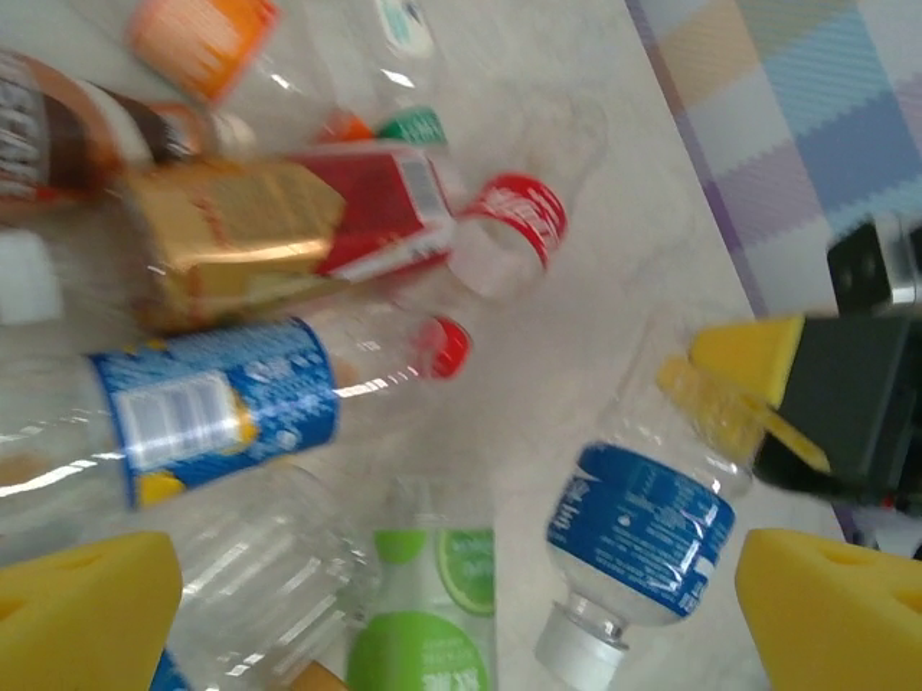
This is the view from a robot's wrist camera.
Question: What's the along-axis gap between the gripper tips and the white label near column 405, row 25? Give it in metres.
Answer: Looks like 0.274 metres.

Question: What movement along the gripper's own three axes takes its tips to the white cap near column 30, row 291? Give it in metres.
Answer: Travel 0.138 metres left, 0.009 metres up and 0.104 metres forward.

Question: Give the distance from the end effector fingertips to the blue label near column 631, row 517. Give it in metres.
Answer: My estimate: 0.138 metres.

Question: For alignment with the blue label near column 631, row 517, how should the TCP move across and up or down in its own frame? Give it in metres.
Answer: The sideways and vertical offset from the gripper's axis to the blue label near column 631, row 517 is 0.066 metres right and 0.077 metres down.

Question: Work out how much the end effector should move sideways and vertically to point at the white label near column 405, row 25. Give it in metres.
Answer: It needs 0.025 metres left and 0.095 metres up.

